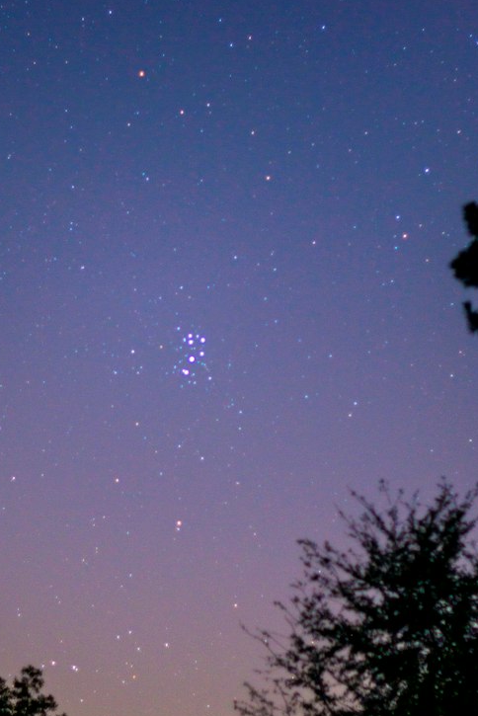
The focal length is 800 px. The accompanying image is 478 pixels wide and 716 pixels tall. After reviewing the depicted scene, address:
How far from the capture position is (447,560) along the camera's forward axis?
1245 centimetres

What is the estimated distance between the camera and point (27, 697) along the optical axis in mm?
25120

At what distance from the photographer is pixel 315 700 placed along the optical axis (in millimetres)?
11907

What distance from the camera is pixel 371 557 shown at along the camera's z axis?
12727mm
